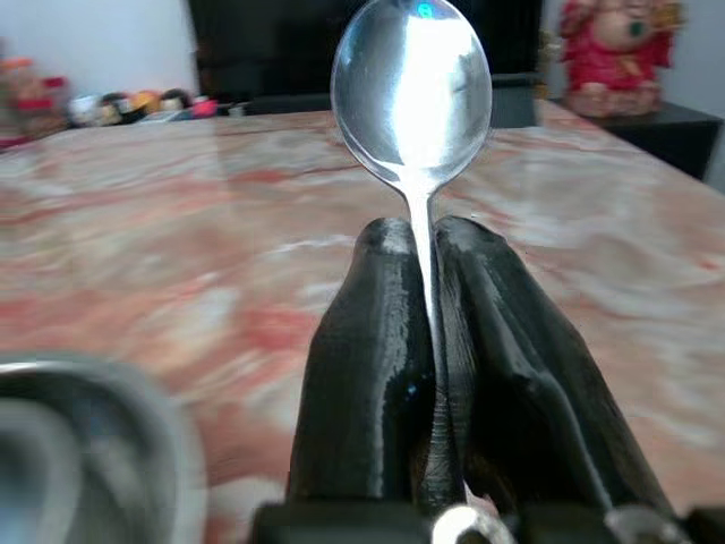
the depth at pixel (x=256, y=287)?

0.323 metres

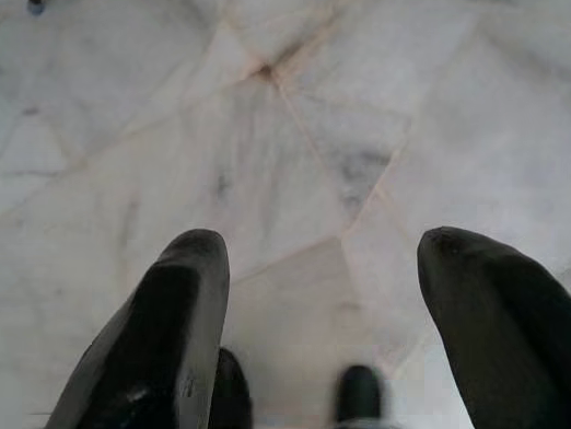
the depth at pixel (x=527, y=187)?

0.652 metres

